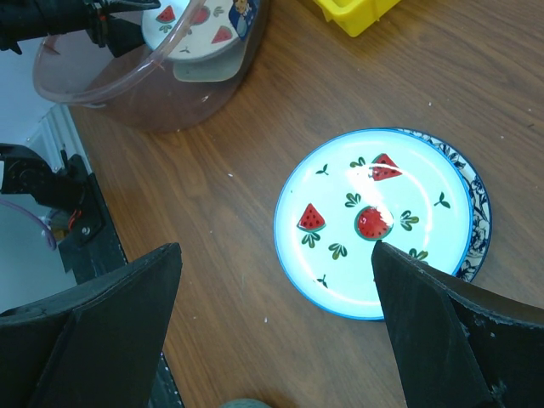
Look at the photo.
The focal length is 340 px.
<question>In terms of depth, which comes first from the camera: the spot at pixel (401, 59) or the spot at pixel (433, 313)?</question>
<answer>The spot at pixel (433, 313)</answer>
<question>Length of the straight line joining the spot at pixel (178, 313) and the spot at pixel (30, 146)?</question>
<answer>Approx. 60.8 cm</answer>
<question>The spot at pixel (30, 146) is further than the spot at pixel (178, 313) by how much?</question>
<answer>Approx. 29.8 cm</answer>
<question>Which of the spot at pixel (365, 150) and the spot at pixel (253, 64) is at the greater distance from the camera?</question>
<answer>The spot at pixel (253, 64)</answer>
